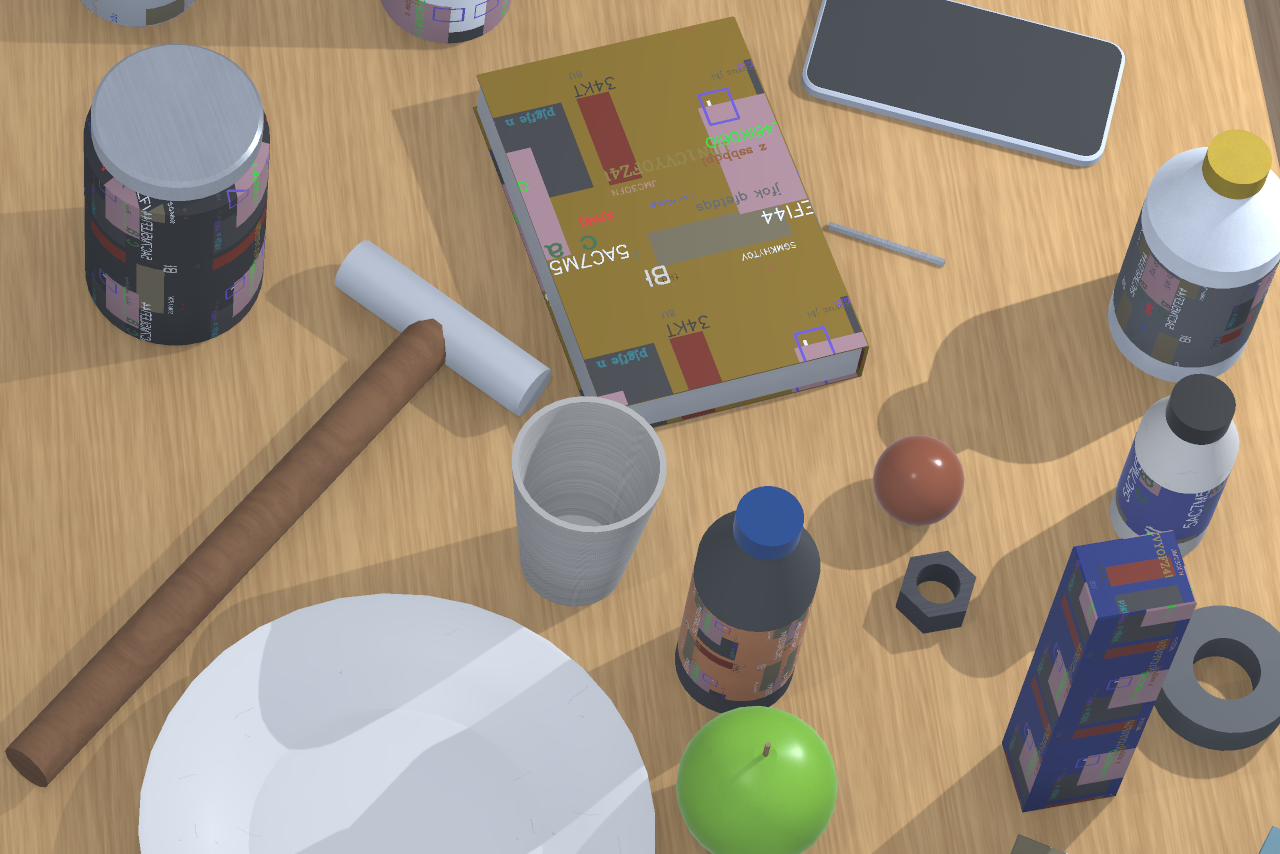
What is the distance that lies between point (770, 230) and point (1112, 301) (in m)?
0.170

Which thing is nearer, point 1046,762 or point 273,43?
point 1046,762

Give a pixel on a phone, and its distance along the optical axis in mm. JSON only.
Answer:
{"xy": [968, 73], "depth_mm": 2385}

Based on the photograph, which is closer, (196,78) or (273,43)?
(196,78)

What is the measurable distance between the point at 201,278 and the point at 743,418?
0.268m

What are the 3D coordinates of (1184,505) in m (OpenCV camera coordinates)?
(0.252, 0.036, 2.222)

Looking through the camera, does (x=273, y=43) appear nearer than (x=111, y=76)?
No

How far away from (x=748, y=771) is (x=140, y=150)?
39.0 cm

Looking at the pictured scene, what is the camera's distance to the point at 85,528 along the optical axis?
2.222m

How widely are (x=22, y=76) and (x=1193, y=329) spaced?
0.580 meters

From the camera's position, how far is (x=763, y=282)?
2288 millimetres

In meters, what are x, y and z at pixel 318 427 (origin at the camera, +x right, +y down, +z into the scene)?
(-0.149, 0.000, 2.233)

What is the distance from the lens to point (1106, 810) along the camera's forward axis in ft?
7.218

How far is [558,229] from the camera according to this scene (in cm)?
229.2

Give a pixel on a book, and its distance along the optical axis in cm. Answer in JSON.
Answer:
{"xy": [669, 225], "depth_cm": 229.9}

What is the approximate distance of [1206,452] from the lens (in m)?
2.194

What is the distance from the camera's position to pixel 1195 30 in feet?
7.942

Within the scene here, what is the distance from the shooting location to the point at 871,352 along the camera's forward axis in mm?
2309

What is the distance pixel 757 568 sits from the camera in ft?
6.914
